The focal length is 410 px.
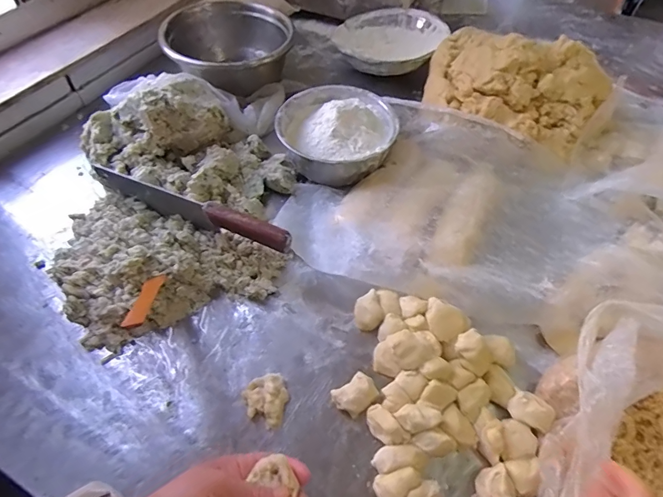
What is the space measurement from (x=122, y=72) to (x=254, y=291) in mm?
629

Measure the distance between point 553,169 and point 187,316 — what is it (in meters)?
0.61

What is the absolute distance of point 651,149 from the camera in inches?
26.80

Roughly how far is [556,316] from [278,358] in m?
0.34

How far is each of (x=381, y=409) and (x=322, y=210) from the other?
298mm

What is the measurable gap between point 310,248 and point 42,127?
57.6 centimetres

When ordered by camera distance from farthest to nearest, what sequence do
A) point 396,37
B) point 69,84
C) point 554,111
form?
point 396,37, point 69,84, point 554,111

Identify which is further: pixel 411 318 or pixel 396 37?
pixel 396 37

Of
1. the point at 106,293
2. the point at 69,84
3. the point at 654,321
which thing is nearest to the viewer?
the point at 654,321

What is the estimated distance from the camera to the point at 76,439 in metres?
0.45

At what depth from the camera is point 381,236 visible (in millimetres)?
558

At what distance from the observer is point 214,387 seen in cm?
49.2

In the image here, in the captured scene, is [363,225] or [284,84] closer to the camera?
[363,225]

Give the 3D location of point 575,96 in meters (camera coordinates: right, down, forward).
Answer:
(0.397, -0.246, 0.663)

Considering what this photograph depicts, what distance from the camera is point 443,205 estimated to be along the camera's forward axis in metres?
0.60

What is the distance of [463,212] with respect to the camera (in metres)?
0.60

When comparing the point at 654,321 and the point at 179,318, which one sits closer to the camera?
the point at 654,321

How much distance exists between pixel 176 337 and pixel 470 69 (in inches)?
24.63

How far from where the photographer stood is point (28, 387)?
0.48 m

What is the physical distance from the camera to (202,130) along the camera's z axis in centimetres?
62.1

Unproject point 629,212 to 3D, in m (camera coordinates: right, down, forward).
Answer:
(0.457, -0.055, 0.625)

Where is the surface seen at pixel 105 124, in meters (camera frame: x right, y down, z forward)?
(-0.359, -0.197, 0.649)

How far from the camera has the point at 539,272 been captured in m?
0.54
